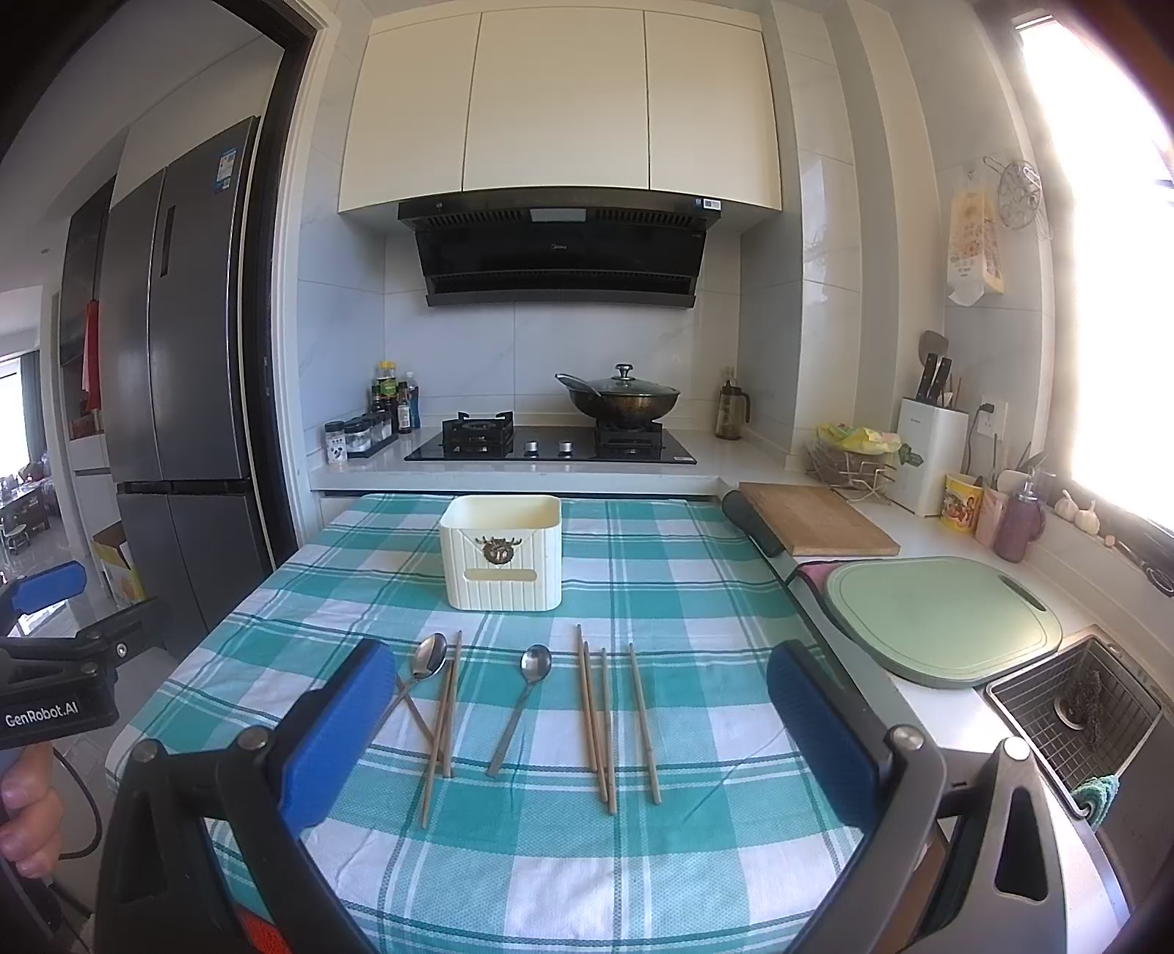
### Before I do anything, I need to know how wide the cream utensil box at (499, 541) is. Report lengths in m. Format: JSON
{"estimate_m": 0.155}

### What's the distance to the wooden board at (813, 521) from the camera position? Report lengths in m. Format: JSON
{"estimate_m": 0.706}

